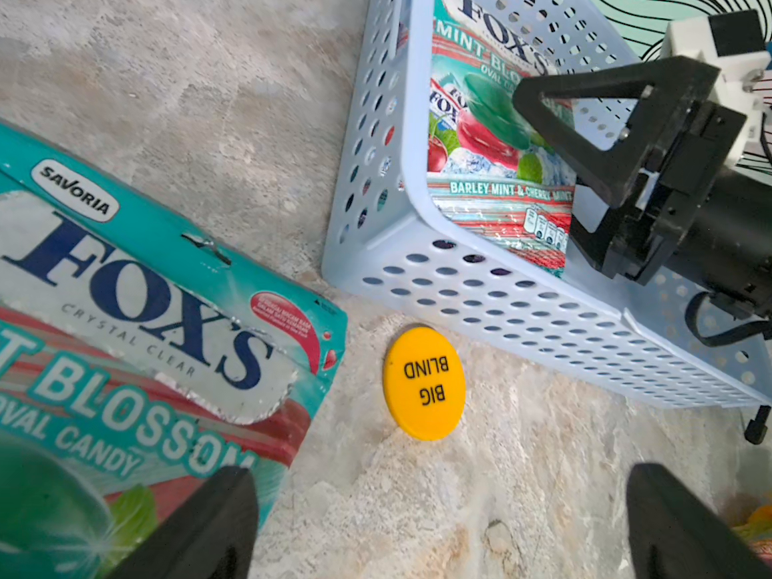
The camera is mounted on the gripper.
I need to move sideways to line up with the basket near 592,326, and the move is 7.4 centimeters right.
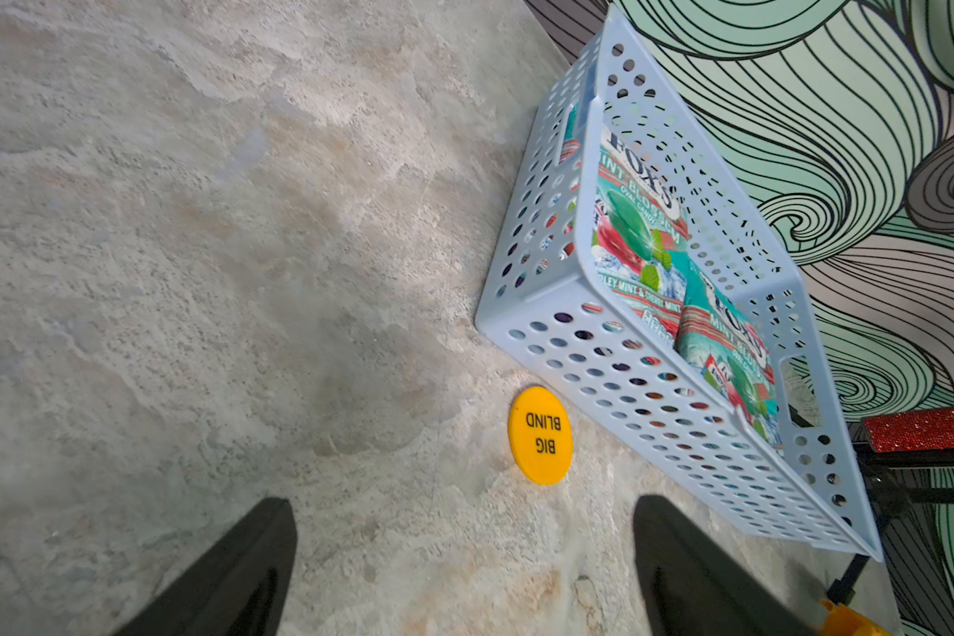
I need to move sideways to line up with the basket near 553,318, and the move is 4.2 centimeters right.
